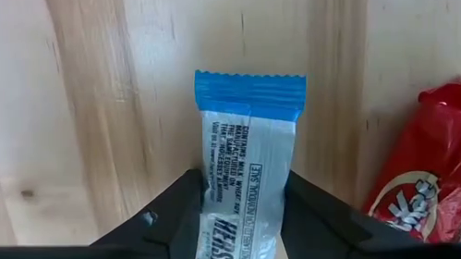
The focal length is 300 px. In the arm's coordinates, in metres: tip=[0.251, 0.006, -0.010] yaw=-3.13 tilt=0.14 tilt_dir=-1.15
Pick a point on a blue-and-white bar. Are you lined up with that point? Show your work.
Blue-and-white bar: at (240, 238)
Spot straight below the gripper: (244, 185)
Offset right in the image: about -0.001 m
Offset up in the image: about -0.010 m
Image right, in the arm's axes = (cos(yaw), sin(yaw)) = (cos(-3.13), sin(-3.13)) = (-1.000, -0.012)
Image up, in the arm's axes = (-sin(yaw), cos(yaw)) = (0.012, -1.000)
Move = offset right * image right + offset up * image up = -0.001 * (-1.000, -0.012) + (-0.010) * (0.012, -1.000) = (0.001, 0.010) m
Goal = tip + move = (0.251, 0.006) + (0.001, 0.010) = (0.252, 0.016) m
Distance to move = sqrt(0.001^2 + 0.010^2) = 0.010 m
Lined up (within 0.02 m)? 0.010 < 0.02, so yes
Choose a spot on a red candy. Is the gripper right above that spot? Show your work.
Red candy: at (434, 178)
Spot straight below the gripper: (244, 185)
Offset right in the image: about 0.057 m
Offset up in the image: about 0.010 m
Image right, in the arm's axes = (cos(yaw), sin(yaw)) = (cos(-3.13), sin(-3.13)) = (-1.000, -0.012)
Image up, in the arm's axes = (-sin(yaw), cos(yaw)) = (0.012, -1.000)
Move = offset right * image right + offset up * image up = 0.057 * (-1.000, -0.012) + 0.010 * (0.012, -1.000) = (-0.057, -0.011) m
Goal = tip + move = (0.251, 0.006) + (-0.057, -0.011) = (0.194, -0.005) m
Distance to move = sqrt((-0.057)^2 + (-0.011)^2) = 0.058 m
Lined up (within 0.02 m)? 0.058 >= 0.02, so no
